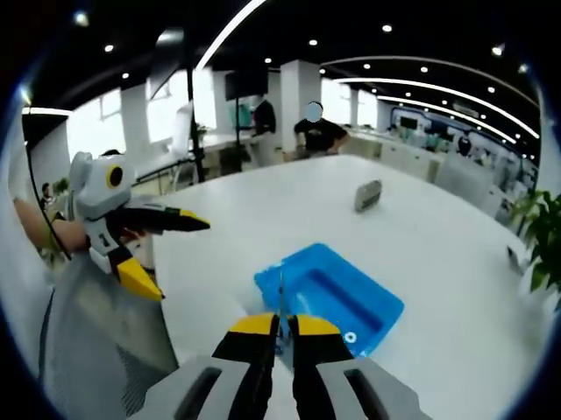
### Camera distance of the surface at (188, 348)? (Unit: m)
approx. 0.181 m

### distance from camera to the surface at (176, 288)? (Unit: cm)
approx. 26.7 cm

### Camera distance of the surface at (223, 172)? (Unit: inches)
approx. 98.9 in

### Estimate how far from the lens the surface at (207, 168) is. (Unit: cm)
approx. 251.4 cm

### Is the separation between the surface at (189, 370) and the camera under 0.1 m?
yes

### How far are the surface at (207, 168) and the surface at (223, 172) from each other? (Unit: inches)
approx. 11.4 in

